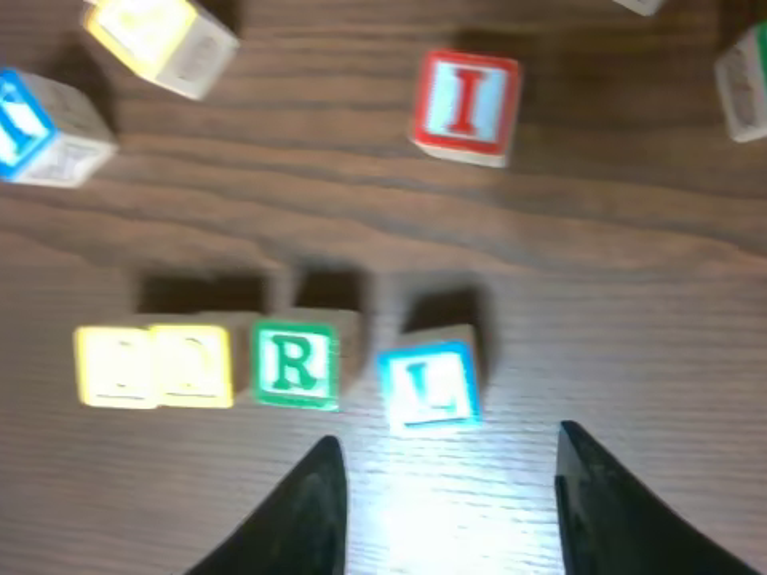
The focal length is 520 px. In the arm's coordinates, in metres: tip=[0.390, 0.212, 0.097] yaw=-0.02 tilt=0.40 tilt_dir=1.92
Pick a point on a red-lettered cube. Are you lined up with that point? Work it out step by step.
Red-lettered cube: at (467, 95)
Where the gripper would land: (471, 377)
Error right in the image ~ -0.002 m
Error up in the image ~ 0.089 m
Image right, in the arm's axes = (cos(yaw), sin(yaw)) = (cos(-0.02), sin(-0.02)) = (1.000, -0.020)
Image up, in the arm's axes = (-sin(yaw), cos(yaw)) = (0.020, 1.000)
Move = error right * image right + error up * image up = -0.002 * (1.000, -0.020) + 0.089 * (0.020, 1.000) = (0.000, 0.089) m
New position = tip + move = (0.390, 0.212) + (0.000, 0.089) = (0.390, 0.301) m
Distance to move = sqrt(0.000**2 + 0.089**2) = 0.089 m
Lined up (within 0.02 m)? 0.089 >= 0.02, so no
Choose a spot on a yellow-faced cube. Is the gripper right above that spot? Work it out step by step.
Yellow-faced cube: at (112, 348)
Where the gripper would land: (471, 377)
Error right in the image ~ -0.132 m
Error up in the image ~ 0.004 m
Image right, in the arm's axes = (cos(yaw), sin(yaw)) = (cos(-0.02), sin(-0.02)) = (1.000, -0.020)
Image up, in the arm's axes = (-sin(yaw), cos(yaw)) = (0.020, 1.000)
Move = error right * image right + error up * image up = -0.132 * (1.000, -0.020) + 0.004 * (0.020, 1.000) = (-0.132, 0.007) m
New position = tip + move = (0.390, 0.212) + (-0.132, 0.007) = (0.258, 0.219) m
Distance to move = sqrt((-0.132)**2 + 0.007**2) = 0.132 m
Lined up (within 0.02 m)? 0.132 >= 0.02, so no
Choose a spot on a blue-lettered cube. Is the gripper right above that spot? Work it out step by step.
Blue-lettered cube: at (31, 122)
Where the gripper would land: (471, 377)
Error right in the image ~ -0.159 m
Error up in the image ~ 0.087 m
Image right, in the arm's axes = (cos(yaw), sin(yaw)) = (cos(-0.02), sin(-0.02)) = (1.000, -0.020)
Image up, in the arm's axes = (-sin(yaw), cos(yaw)) = (0.020, 1.000)
Move = error right * image right + error up * image up = -0.159 * (1.000, -0.020) + 0.087 * (0.020, 1.000) = (-0.157, 0.090) m
New position = tip + move = (0.390, 0.212) + (-0.157, 0.090) = (0.233, 0.302) m
Distance to move = sqrt((-0.157)**2 + 0.090**2) = 0.181 m
Lined up (within 0.02 m)? 0.181 >= 0.02, so no
